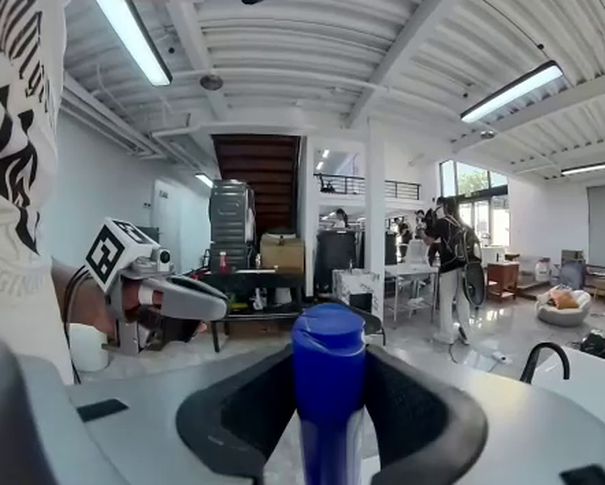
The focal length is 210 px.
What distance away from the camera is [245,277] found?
2135mm

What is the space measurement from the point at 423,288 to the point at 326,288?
79.11 inches

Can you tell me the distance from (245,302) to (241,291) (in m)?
0.175

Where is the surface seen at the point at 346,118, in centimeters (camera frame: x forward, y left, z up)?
(260.6, -58.5, 175.0)

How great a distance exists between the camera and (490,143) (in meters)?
2.552

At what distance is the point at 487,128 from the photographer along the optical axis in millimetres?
1850

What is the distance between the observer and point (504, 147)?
8.320ft

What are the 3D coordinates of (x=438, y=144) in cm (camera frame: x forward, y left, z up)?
(281.0, -222.9, 166.6)

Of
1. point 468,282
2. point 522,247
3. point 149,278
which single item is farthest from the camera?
point 522,247

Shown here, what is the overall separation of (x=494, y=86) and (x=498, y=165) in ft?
8.465

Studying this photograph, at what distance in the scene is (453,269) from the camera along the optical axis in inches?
74.43

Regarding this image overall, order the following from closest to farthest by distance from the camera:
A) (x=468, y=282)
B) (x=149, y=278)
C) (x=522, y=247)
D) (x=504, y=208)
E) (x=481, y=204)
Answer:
(x=149, y=278) < (x=468, y=282) < (x=522, y=247) < (x=504, y=208) < (x=481, y=204)

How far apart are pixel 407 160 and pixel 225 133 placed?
5.875m

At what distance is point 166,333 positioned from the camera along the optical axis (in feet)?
0.850

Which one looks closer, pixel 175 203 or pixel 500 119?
pixel 500 119

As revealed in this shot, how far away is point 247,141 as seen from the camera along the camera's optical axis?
3085 mm

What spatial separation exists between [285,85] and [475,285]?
306.2cm

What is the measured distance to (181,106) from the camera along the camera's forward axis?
7.497 feet

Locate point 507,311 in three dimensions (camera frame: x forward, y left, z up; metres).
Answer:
(2.392, -3.409, -1.194)

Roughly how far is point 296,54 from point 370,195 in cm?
190.4

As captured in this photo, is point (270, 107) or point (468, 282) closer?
point (468, 282)

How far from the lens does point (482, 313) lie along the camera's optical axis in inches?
100.02

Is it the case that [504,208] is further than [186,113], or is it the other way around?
[504,208]
